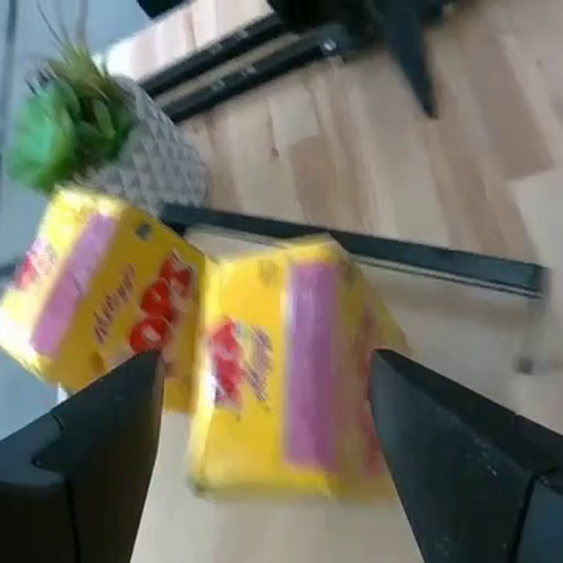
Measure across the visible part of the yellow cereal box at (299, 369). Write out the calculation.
Real size: about 6.7 cm
Opposite edges: (290, 491), (309, 240)
Size in pixels = sqrt((309 - 290)^2 + (491 - 240)^2) = 252 px
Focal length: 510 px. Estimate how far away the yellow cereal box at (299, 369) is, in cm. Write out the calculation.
Depth = focal length * real size / size in pixels = 510 * 6.7 / 252 = 13.6 cm
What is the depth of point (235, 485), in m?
0.13
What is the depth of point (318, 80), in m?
0.50
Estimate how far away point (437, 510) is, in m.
0.08
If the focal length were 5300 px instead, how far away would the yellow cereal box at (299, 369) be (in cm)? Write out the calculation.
Depth = focal length * real size / size in pixels = 5300 * 6.7 / 252 = 140.9 cm
